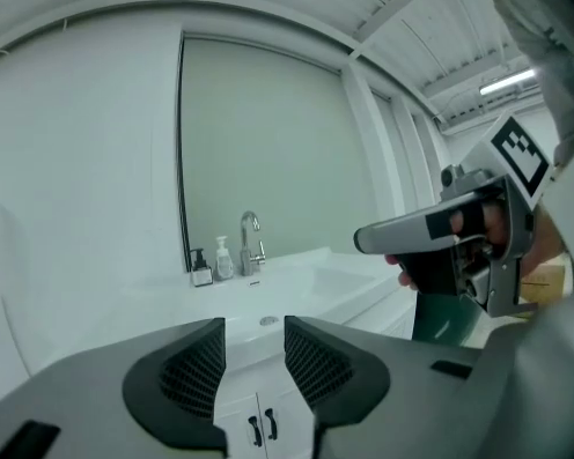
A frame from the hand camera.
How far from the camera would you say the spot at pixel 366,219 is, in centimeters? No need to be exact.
142 cm.

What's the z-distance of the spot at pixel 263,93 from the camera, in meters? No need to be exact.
1.04 m.

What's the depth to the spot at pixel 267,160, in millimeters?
1005 mm.

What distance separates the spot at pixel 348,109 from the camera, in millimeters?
1507 mm.

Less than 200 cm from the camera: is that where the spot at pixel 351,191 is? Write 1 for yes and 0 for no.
1

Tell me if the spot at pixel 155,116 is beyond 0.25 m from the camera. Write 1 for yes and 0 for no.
1

